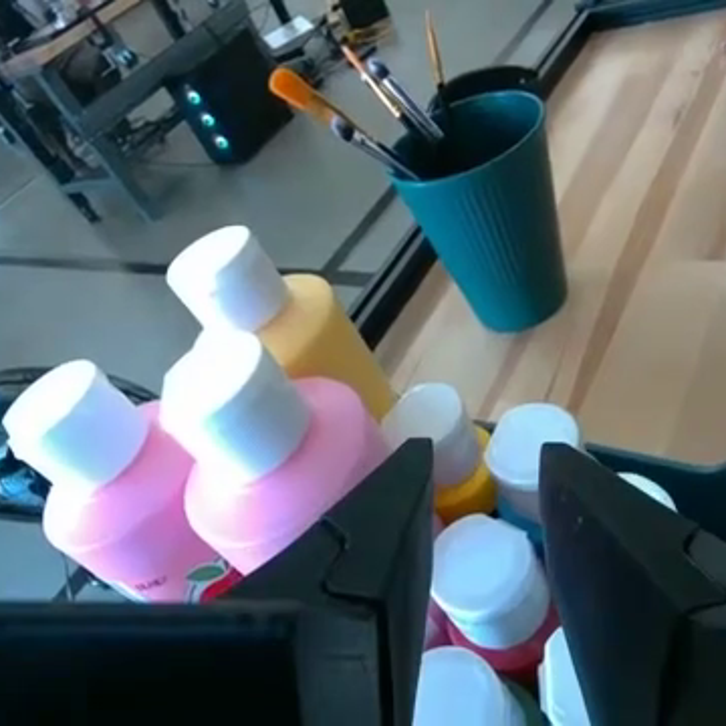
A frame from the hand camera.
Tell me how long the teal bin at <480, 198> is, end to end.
The longest visible dimension of the teal bin at <480, 198> is 0.122 m.
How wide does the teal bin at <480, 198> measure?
To fit around the teal bin at <480, 198>, the fingers should spread 0.069 m.
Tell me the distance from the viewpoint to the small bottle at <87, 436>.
The small bottle at <87, 436> lies at roughly 0.156 m from the camera.
